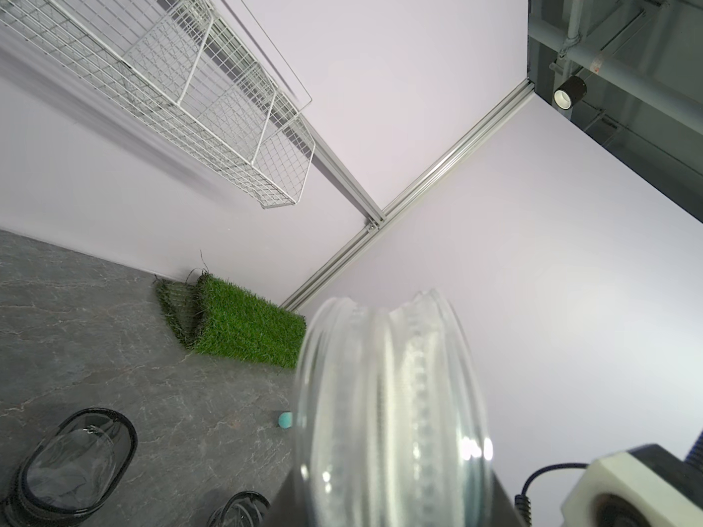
### Find the distance between the point at 450,186 and the camera.
Looks like 37.1 in.

### Find the distance between the point at 178,512 and the camera.
Looks like 16.5 in.

### Find the distance between the point at 259,452 and the camera.
Looks like 22.9 in.

### Find the distance between the point at 47,344 and the camera.
Looks like 17.1 in.

### Find the distance between the point at 652,232 and the camera.
Looks like 27.6 in.

### Find the distance between the point at 233,322 and the camera.
Looks like 26.6 in.

### Where along the depth axis is the point at 147,8, counting from the camera?
The point at 147,8 sits about 16.7 in away.

### how far is the point at 652,232 from the point at 178,512 in real life
Somewhere around 39.1 in.

